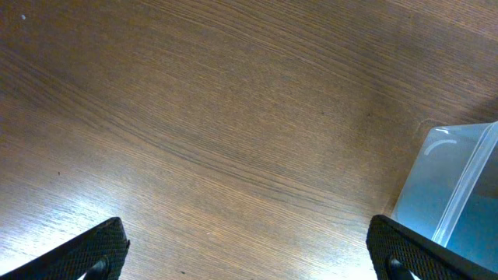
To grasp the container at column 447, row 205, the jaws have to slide right.
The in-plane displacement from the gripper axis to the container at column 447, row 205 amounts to 165 millimetres right and 68 millimetres down.
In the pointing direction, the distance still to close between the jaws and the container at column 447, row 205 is 92 millimetres.
